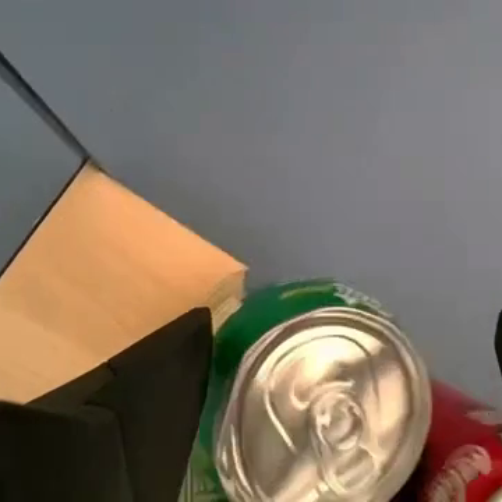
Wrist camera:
- As the gripper's camera sees it, which way, up or down, to aim at the red can?
= down
- In which direction and by how much should the end effector translate sideways to align with the red can in m? No need to be exact. Number only. Use signs: + is right.
= 0.04
